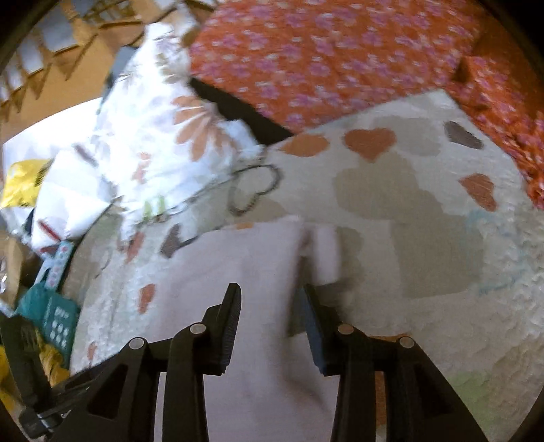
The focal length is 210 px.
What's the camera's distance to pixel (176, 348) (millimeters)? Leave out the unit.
63
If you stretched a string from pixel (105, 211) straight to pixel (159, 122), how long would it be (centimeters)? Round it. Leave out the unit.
53
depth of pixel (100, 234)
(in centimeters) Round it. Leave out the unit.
60
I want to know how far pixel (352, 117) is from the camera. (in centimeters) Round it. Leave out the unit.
33
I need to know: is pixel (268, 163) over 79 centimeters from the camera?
no
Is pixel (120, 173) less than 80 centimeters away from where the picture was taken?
yes
